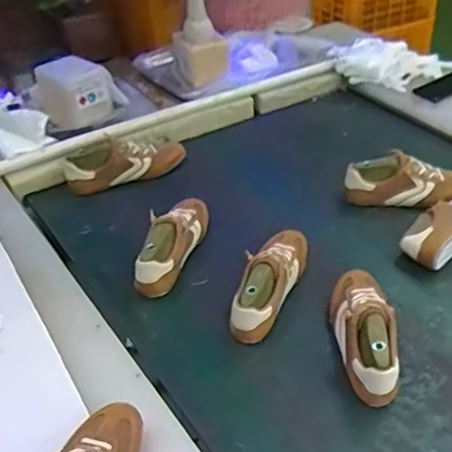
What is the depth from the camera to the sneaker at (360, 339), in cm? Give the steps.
Edge pixels: (346, 271), (388, 404)
True size parallel to the image plane ≈ 20.1 cm
Size in pixels = √((388 - 346)² + (404 - 271)²) = 139 px
Focal length ≈ 560 px
Distance from the camera = focal length × true size / size in pixels = 560 × 20.1 / 139 = 81.0 cm
